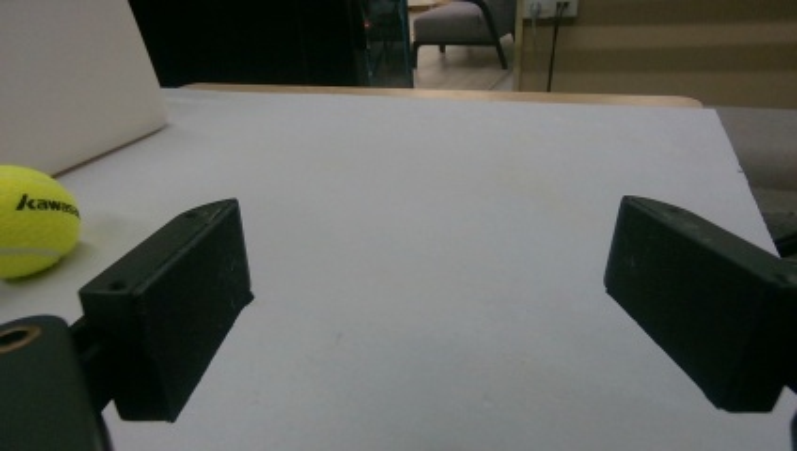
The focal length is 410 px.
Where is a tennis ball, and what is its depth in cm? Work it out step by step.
Location: (40, 217)
Edge pixels: (40, 173), (40, 269)
Size in pixels = 269 - 173 = 96 px
Physical size ≈ 5.6 cm
Distance from the camera = focal length · physical size / size in pixels = 410 · 5.6 / 96 = 23.9 cm
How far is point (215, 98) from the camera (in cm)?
58.1
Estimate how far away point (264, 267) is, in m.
0.232
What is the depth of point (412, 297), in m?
0.199
